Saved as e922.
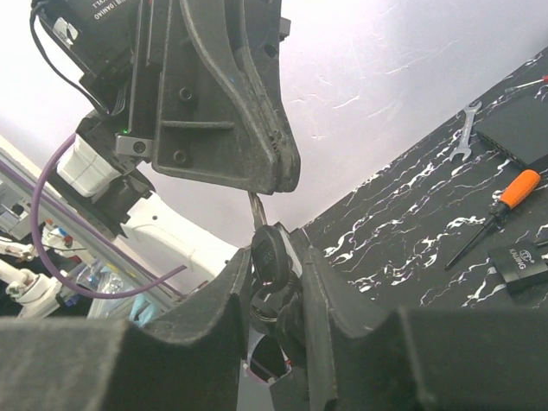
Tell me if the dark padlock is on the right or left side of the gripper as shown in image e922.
right

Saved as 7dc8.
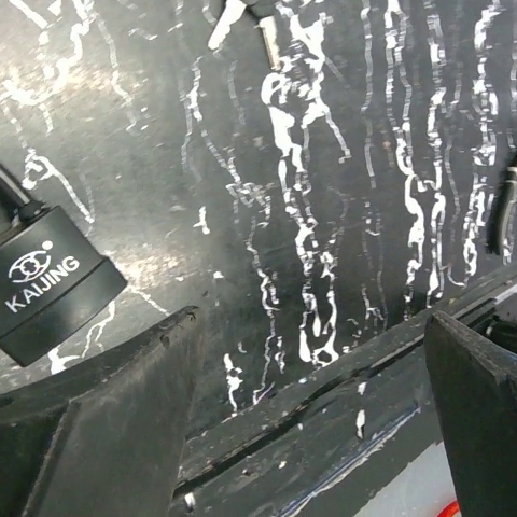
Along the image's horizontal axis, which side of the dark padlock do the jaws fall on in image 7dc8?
right

